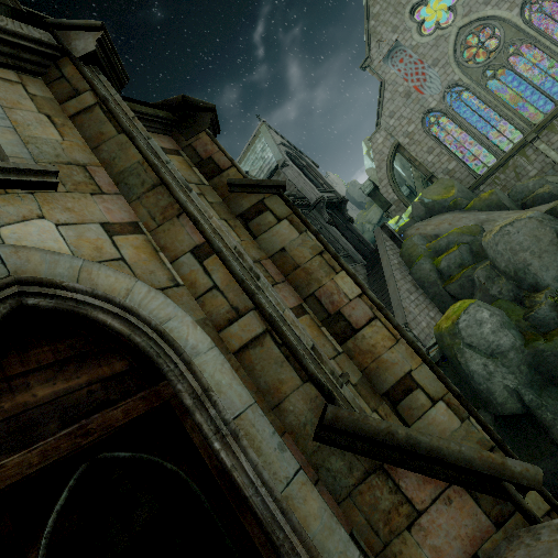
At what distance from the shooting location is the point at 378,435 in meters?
3.06

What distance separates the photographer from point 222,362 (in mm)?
3184

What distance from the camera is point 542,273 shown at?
13.8 metres

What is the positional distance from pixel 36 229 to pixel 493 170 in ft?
101

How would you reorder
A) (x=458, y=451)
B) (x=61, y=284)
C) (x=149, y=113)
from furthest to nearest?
(x=149, y=113), (x=458, y=451), (x=61, y=284)

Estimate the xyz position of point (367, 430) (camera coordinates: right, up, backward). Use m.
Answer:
(0.76, -1.31, -3.07)

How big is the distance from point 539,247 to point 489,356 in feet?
15.9

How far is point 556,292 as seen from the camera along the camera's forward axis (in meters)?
13.5

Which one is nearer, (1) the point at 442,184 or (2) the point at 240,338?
(2) the point at 240,338

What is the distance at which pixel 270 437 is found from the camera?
295 centimetres

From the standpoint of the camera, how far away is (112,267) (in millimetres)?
3223

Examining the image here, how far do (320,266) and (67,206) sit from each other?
3.64 metres

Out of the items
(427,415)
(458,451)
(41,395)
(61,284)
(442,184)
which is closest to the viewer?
(41,395)

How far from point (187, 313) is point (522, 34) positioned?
33006 millimetres

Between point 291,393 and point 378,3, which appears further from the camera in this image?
point 378,3

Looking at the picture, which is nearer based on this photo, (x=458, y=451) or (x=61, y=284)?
(x=61, y=284)

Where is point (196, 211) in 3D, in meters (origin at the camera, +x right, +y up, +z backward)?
(-0.94, 0.76, -3.96)

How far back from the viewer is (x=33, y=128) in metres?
3.85

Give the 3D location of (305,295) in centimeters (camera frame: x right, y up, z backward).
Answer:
(41, -26, -557)

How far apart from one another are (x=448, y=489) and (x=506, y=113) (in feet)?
101

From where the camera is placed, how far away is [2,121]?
357 centimetres

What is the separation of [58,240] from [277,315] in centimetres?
213

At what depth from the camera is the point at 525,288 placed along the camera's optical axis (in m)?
14.5
